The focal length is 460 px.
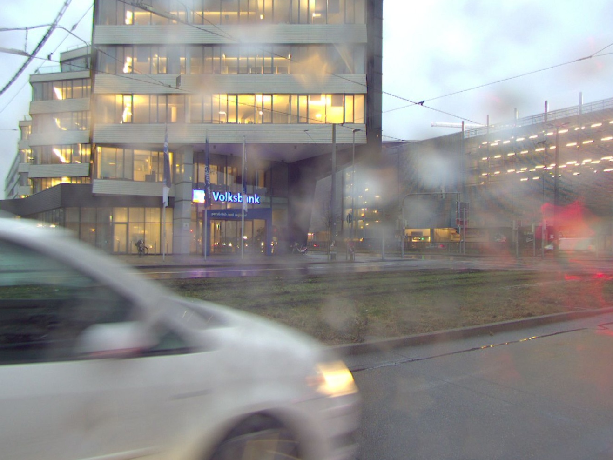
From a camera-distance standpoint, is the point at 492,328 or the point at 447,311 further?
the point at 447,311

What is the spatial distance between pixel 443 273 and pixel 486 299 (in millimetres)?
8001

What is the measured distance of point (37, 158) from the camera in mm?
52697

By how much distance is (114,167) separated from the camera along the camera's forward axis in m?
34.8

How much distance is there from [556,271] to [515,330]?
14056 mm

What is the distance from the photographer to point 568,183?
80587mm

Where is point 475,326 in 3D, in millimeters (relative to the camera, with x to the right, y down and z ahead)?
(2704, 1500, 7686)

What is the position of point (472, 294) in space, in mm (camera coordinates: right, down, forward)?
(4021, 1532, 11679)

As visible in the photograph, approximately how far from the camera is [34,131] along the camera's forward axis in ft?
169

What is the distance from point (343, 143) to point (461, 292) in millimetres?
25648

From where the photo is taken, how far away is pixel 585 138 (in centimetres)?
7846

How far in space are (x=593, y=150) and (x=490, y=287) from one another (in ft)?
261

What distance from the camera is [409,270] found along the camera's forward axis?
20.1m

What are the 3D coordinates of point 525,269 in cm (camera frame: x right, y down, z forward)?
(948, 168, 2104)

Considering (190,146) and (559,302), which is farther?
(190,146)

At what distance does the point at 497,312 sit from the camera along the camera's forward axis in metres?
8.74

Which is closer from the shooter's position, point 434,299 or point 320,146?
point 434,299

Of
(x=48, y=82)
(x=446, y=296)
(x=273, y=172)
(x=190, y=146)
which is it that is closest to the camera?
(x=48, y=82)

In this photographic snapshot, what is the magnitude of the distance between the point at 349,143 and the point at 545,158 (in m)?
60.7

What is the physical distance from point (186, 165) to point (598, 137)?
7008 cm

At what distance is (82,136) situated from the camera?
50.7m

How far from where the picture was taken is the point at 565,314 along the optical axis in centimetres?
938

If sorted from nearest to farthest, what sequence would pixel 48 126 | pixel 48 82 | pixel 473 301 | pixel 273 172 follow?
pixel 48 82 → pixel 473 301 → pixel 273 172 → pixel 48 126
